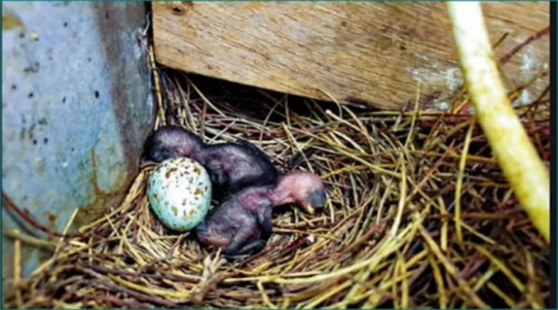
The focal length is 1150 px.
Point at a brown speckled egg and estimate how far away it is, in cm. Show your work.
Location: (179, 193)
Edges: (177, 158), (183, 230)
Apparent size = sqrt((183 - 177)^2 + (230 - 158)^2) = 72 px
Actual size: about 2.7 cm
Depth = focal length * actual size / apparent size = 1150 * 2.7 / 72 = 43.1 cm
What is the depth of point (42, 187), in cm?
37.4
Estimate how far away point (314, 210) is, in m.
0.44
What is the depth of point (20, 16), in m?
0.35
